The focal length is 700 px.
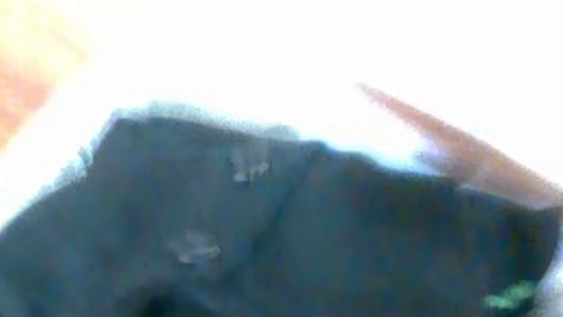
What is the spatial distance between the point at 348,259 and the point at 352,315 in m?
0.02

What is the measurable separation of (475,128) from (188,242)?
262 mm

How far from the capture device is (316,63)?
425mm

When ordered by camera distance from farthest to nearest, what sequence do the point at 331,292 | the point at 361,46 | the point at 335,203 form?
1. the point at 361,46
2. the point at 335,203
3. the point at 331,292

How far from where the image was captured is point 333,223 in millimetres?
199

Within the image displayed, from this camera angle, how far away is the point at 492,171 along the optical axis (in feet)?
1.31

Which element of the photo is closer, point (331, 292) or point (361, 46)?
point (331, 292)

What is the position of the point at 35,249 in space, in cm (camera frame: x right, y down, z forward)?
(-7.1, 2.6, 19.3)

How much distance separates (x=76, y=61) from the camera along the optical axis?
0.41 m

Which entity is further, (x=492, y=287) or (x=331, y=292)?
(x=492, y=287)

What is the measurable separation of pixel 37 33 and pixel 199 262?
0.940 feet

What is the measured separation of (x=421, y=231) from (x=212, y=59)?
0.785ft

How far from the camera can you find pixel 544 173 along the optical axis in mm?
404

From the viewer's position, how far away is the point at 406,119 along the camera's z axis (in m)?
0.41

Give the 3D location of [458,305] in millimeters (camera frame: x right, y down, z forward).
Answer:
(46, 39, 194)

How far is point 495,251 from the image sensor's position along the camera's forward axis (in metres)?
0.22

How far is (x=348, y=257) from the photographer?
192 millimetres

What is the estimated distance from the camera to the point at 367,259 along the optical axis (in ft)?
0.64

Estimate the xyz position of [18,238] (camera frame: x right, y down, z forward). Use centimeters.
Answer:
(-7.7, 2.3, 19.6)

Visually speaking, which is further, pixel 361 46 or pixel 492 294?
pixel 361 46

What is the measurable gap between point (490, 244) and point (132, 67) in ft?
0.82

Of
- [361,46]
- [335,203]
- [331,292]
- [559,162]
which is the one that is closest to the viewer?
[331,292]

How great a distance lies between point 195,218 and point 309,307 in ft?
0.13
